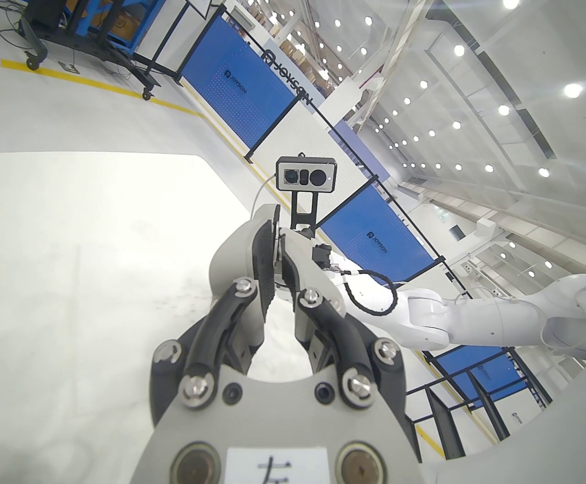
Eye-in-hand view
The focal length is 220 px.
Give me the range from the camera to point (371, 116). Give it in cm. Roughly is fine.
Approx. 627 cm.
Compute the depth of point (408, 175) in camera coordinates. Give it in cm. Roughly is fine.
Approx. 653 cm.
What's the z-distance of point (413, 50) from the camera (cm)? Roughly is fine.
Approx. 433 cm.
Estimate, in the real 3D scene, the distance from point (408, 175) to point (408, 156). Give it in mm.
Approx. 560 mm.
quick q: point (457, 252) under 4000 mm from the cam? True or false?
False.
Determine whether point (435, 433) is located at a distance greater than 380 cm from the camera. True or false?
False.
